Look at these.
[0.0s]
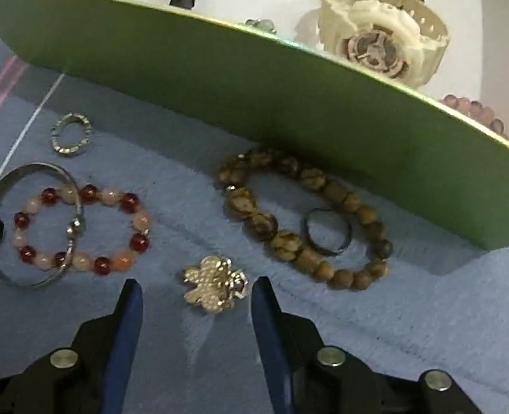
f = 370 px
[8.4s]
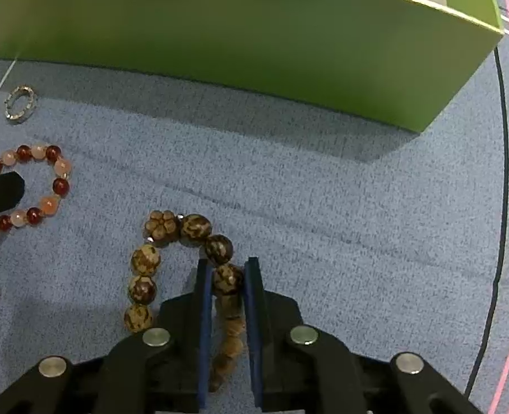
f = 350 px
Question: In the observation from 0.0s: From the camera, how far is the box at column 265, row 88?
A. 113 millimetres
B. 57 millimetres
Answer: A. 113 millimetres

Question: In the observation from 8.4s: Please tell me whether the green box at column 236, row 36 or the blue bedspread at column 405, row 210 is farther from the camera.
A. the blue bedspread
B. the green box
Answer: A. the blue bedspread

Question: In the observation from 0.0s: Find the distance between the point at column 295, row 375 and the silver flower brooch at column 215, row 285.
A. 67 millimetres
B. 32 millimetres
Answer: A. 67 millimetres

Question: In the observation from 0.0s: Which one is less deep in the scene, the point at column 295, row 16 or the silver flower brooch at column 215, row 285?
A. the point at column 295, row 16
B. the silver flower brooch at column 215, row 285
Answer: B. the silver flower brooch at column 215, row 285

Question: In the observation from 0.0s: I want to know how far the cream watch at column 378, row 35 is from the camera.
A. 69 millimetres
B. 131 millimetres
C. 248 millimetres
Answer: B. 131 millimetres

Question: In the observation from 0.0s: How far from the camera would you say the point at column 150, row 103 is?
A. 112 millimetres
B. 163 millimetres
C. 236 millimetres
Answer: B. 163 millimetres

